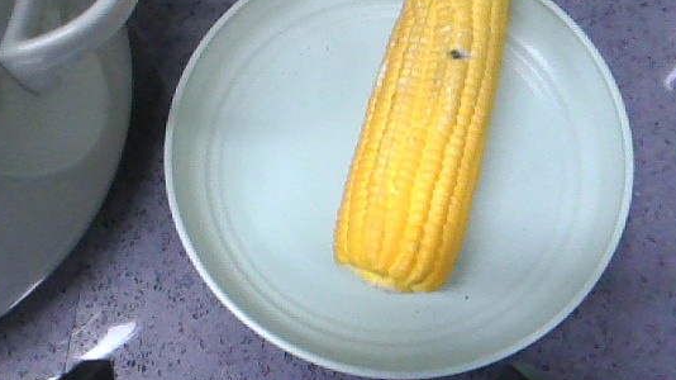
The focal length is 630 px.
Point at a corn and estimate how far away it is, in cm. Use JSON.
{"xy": [401, 226], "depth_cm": 23.7}
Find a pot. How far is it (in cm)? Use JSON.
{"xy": [19, 81], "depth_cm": 18.6}
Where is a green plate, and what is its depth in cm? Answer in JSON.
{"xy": [269, 103], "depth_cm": 29.3}
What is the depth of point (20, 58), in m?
0.18
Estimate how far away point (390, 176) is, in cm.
24.1
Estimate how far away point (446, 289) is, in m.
0.28
